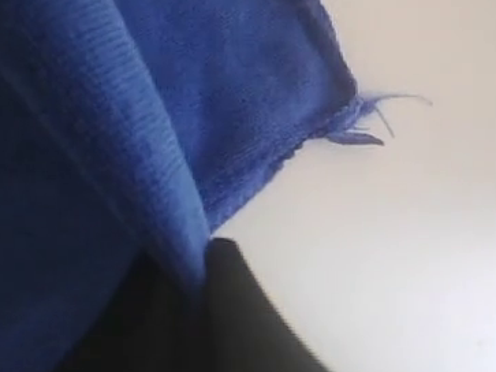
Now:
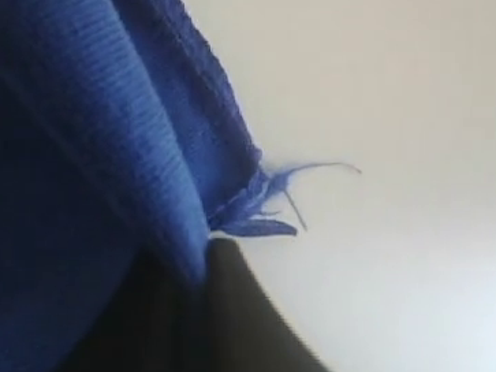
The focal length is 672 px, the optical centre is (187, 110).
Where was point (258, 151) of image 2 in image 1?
[354, 81]
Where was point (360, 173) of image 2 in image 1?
[435, 106]
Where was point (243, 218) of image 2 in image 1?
[341, 130]
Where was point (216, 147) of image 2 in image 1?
[328, 71]
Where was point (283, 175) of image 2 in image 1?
[371, 102]
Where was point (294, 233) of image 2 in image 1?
[382, 143]
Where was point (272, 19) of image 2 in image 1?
out of view
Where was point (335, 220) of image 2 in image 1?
[413, 140]
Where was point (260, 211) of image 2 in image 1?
[354, 126]
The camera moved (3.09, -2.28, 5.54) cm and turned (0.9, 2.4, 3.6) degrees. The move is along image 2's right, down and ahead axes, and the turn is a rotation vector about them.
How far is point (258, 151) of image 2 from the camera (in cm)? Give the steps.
Same point in image 1: (354, 81)
Lens distortion: small
With the camera's turn undone = (354, 81) rotated by (-0.9, -2.4, -3.6) degrees = (323, 82)
Disparity in y = 82 - 151 = -69 px
Pixels from centre = 82 - 110 = -28 px
Depth = (focal length * move down - pixels from centre * move ahead) / disparity = (672 * (-2.28) - (-28) * 5.54) / (-69) = (-1532.16 - (-155.12)) / (-69) = -1377.04 / (-69) = 20.0 cm
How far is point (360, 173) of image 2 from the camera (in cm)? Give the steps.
Same point in image 1: (435, 106)
Lens distortion: small
With the camera's turn undone = (435, 106) rotated by (-0.9, -2.4, -3.6) degrees = (403, 102)
Disparity in y = 102 - 173 = -71 px
Pixels from centre = 102 - 110 = -8 px
Depth = (focal length * move down - pixels from centre * move ahead) / disparity = (672 * (-2.28) - (-8) * 5.54) / (-71) = (-1532.16 - (-44.32)) / (-71) = -1487.84 / (-71) = 21.0 cm
